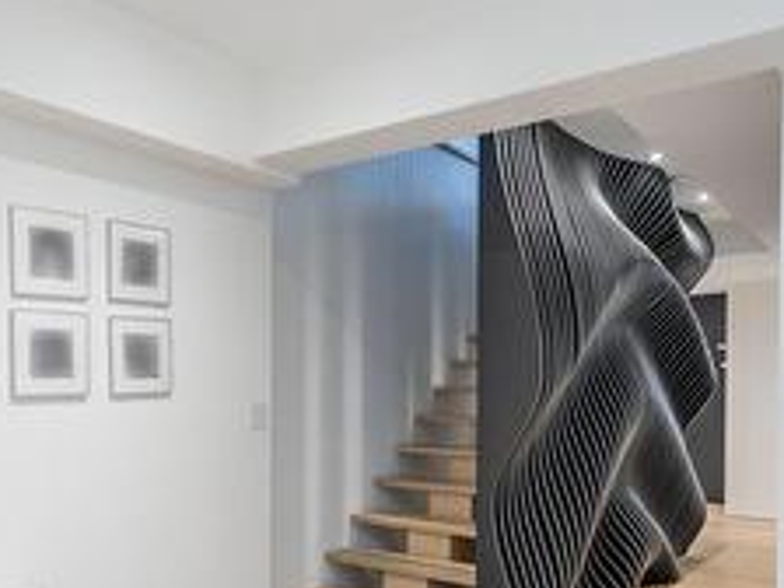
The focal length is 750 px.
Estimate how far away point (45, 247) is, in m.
2.756
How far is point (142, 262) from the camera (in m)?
3.098
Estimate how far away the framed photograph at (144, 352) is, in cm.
312.7
